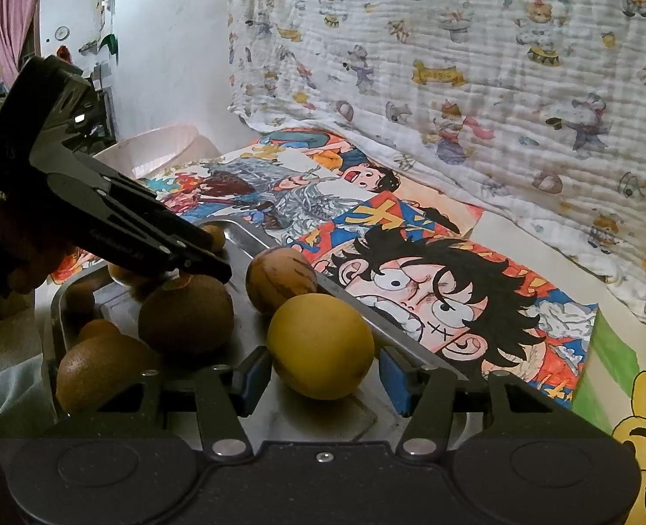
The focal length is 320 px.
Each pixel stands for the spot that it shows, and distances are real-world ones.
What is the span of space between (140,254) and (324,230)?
18.7 centimetres

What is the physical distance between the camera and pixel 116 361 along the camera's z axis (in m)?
0.135

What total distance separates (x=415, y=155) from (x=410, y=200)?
0.232 feet

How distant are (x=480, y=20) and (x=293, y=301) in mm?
359

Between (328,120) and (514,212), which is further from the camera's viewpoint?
(328,120)

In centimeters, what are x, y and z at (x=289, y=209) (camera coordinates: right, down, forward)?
(-3.8, -5.9, 35.7)

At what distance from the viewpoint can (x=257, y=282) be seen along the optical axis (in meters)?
0.205

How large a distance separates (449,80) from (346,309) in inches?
12.57

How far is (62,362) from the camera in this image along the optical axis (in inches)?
5.11

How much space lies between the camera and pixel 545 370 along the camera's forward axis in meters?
0.174

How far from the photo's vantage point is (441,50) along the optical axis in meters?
0.309

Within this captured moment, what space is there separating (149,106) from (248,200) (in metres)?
1.550

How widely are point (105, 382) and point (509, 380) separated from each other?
17.1 centimetres

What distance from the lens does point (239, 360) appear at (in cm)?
19.7

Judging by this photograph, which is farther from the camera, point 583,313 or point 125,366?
point 583,313

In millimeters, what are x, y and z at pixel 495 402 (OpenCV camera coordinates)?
(42, 34, 66)

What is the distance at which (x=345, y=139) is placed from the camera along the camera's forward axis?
1.583ft

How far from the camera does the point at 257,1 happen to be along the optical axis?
19.86 inches

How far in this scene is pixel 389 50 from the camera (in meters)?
0.357

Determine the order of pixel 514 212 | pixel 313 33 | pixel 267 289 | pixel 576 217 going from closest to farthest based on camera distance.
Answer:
pixel 267 289
pixel 576 217
pixel 514 212
pixel 313 33

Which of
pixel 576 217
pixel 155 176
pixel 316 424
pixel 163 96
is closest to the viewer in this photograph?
pixel 316 424

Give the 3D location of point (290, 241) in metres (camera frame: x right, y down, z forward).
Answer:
(-0.031, -0.019, 0.301)

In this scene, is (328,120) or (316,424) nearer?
(316,424)
